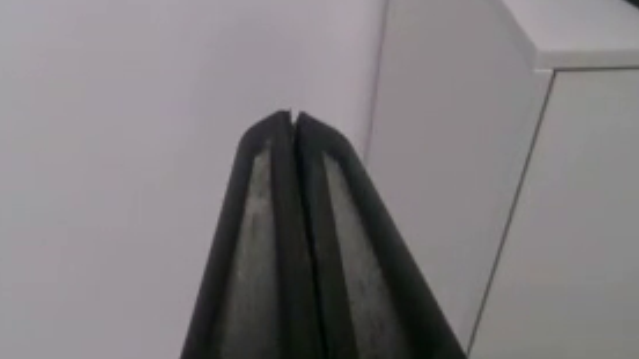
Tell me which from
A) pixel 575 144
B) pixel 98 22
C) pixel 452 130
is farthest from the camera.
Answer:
pixel 98 22

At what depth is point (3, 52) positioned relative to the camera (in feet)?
1.824

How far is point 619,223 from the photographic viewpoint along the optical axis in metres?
0.388

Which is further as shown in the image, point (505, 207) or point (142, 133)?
point (142, 133)

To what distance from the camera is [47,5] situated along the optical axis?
54.0 cm

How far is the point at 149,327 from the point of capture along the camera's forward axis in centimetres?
77.9

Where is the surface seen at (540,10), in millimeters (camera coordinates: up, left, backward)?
(74, -96, -345)

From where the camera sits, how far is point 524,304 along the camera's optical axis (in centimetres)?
42.0

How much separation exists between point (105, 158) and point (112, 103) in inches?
2.26

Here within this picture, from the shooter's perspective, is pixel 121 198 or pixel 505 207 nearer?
pixel 505 207

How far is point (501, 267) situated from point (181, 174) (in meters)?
0.340

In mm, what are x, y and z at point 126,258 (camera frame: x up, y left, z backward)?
(-75, 186, -710)

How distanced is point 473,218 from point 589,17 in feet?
0.398

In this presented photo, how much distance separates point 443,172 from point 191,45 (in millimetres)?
232

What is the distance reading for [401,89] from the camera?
0.542 m

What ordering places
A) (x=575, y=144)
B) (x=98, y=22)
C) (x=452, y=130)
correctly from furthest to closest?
(x=98, y=22) → (x=452, y=130) → (x=575, y=144)

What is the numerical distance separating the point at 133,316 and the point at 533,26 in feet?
1.823

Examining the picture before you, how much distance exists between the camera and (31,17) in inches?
21.37

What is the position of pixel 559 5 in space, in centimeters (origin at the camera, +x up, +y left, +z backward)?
(7.7, -10.4, -34.8)

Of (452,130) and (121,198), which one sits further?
(121,198)

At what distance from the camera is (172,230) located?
0.697 m

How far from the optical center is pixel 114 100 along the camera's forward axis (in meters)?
0.599

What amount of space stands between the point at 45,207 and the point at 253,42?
24.4 centimetres
